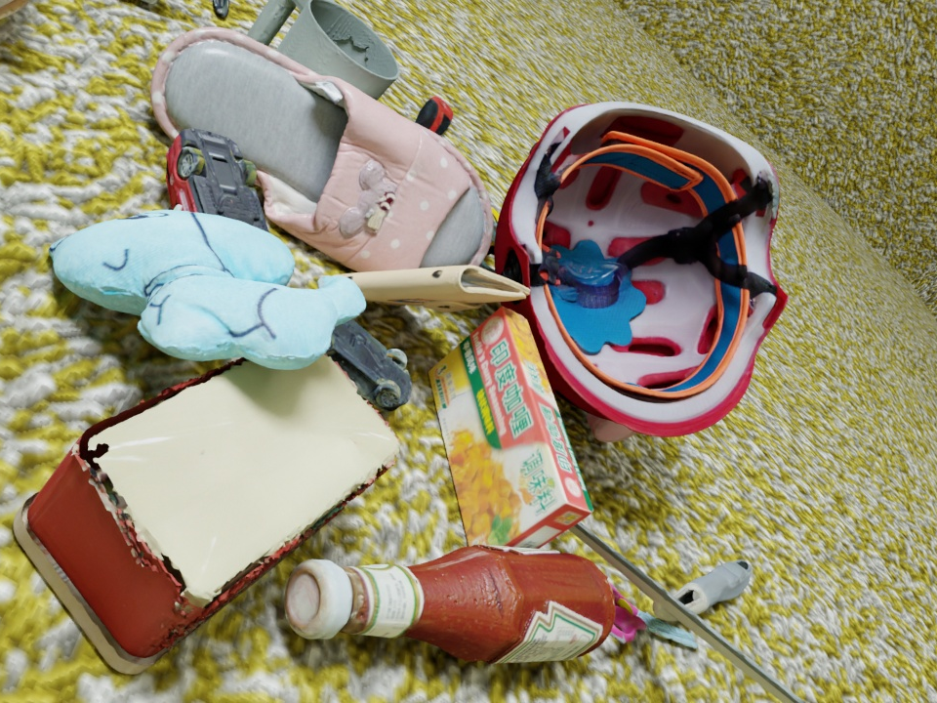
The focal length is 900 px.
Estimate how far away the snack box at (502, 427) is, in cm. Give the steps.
Endpoints: (467, 337), (537, 548)
True size ≈ 14.1 cm
Size in pixels = √((537 − 467)² + (548 − 337)²) = 222 px
Distance = focal length × true size ÷ size in pixels = 900 × 14.1 ÷ 222 = 57.2 cm
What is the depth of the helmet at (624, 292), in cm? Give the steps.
Endpoints: (615, 101), (615, 440)
True size ≈ 25.6 cm
Size in pixels = 440 − 101 = 339 px
Distance = focal length × true size ÷ size in pixels = 900 × 25.6 ÷ 339 = 68.0 cm
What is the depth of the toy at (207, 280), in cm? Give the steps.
Endpoints: (81, 230), (326, 351)
True size ≈ 13.5 cm
Size in pixels = √((326 − 81)² + (351 − 230)²) = 273 px
Distance = focal length × true size ÷ size in pixels = 900 × 13.5 ÷ 273 = 44.5 cm
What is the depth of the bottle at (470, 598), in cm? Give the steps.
Endpoints: (286, 590), (614, 612)
True size ≈ 16.9 cm
Size in pixels = √((614 − 286)² + (612 − 590)²) = 329 px
Distance = focal length × true size ÷ size in pixels = 900 × 16.9 ÷ 329 = 46.2 cm
